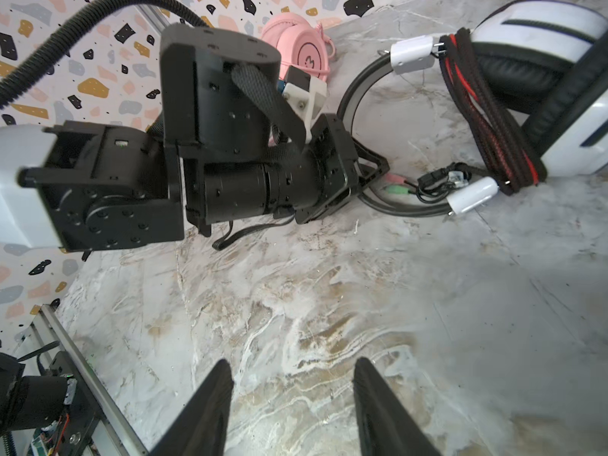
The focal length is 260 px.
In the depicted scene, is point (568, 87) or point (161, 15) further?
point (161, 15)

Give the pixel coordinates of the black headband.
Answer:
(344, 99)

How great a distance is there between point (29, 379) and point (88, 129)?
406mm

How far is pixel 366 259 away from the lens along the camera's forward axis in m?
0.275

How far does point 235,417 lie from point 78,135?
10.85 inches

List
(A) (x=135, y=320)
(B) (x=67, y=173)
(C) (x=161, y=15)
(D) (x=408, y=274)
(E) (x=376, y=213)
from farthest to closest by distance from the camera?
(C) (x=161, y=15) > (A) (x=135, y=320) > (E) (x=376, y=213) > (D) (x=408, y=274) > (B) (x=67, y=173)

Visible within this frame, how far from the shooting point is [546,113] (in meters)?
0.172

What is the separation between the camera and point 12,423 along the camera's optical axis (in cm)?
32.0

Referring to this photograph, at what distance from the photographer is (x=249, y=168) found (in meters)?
0.198

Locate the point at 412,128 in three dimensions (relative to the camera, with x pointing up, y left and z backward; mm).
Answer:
(115, -132, -320)

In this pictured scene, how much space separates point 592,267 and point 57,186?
1.169ft

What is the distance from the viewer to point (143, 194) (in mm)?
157

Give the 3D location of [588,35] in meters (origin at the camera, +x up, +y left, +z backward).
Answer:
(0.111, -0.174, -0.165)

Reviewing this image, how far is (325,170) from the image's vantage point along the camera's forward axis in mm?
228

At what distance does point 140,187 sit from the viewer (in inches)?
6.07

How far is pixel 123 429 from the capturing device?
12.79 inches

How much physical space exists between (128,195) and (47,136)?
0.068m

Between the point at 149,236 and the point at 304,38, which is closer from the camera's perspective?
the point at 149,236
